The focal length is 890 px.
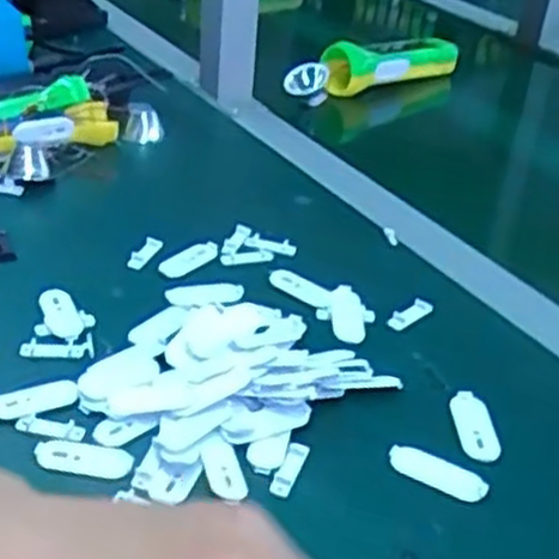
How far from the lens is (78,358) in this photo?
0.525 m

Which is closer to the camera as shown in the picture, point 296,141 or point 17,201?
point 17,201

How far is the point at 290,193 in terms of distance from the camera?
74.0cm

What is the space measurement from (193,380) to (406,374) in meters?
0.132

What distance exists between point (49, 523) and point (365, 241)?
0.476m

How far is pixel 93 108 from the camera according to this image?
0.770m

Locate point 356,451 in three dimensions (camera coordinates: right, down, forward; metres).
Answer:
(0.041, 0.092, 0.483)

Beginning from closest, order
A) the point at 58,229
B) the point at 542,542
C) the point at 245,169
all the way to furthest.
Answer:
the point at 542,542
the point at 58,229
the point at 245,169

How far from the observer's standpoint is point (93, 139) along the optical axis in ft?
2.519

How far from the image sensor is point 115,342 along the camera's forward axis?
0.540 m

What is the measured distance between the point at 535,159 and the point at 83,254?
49.8 centimetres

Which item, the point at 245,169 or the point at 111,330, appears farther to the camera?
the point at 245,169

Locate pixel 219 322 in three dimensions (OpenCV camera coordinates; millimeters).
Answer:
(-37, 26, 542)

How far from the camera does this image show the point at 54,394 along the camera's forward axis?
49.4cm

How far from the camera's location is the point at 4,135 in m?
0.710

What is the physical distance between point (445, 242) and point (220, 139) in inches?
9.85

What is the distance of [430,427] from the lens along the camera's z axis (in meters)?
0.503

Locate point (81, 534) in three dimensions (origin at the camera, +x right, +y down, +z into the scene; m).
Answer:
(-0.050, 0.065, 0.225)

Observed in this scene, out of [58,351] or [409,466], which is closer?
[409,466]

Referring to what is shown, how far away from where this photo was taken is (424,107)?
103.2 cm

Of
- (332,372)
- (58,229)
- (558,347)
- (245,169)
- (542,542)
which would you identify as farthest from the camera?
(245,169)

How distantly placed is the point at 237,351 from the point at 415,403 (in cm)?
10.6

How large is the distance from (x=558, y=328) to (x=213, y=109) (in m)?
0.408
